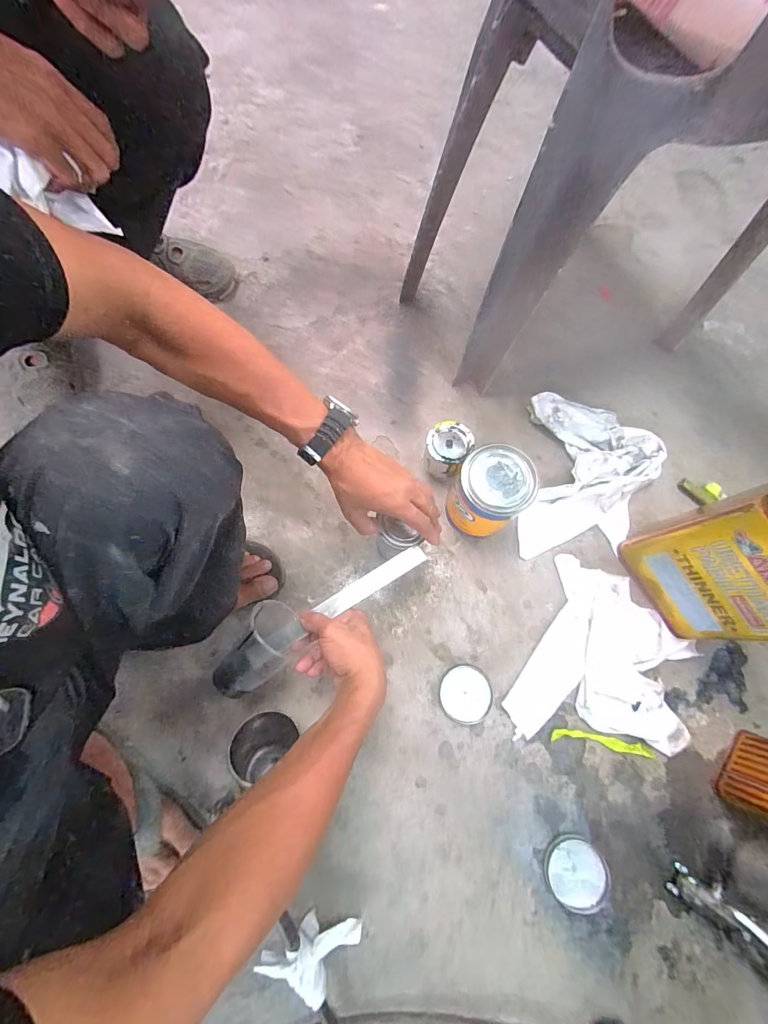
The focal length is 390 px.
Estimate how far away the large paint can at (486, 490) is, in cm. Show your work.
Edge pixels: (447, 493), (537, 493)
Real size: about 13.6 cm
Apparent size = 537 - 447 = 90 px
Depth = focal length * real size / apparent size = 390 * 13.6 / 90 = 58.9 cm
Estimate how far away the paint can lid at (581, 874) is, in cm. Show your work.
Edge pixels: (573, 834), (573, 914)
Real size: about 10.3 cm
Apparent size = 914 - 834 = 80 px
Depth = focal length * real size / apparent size = 390 * 10.3 / 80 = 50.2 cm
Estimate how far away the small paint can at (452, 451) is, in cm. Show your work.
Edge pixels: (445, 420), (445, 482)
Real size: about 10.2 cm
Apparent size = 482 - 420 = 62 px
Depth = focal length * real size / apparent size = 390 * 10.2 / 62 = 64.2 cm
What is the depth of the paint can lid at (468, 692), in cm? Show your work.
Edge pixels: (465, 664), (465, 725)
Real size: about 8.8 cm
Apparent size = 725 - 664 = 61 px
Depth = focal length * real size / apparent size = 390 * 8.8 / 61 = 56.3 cm
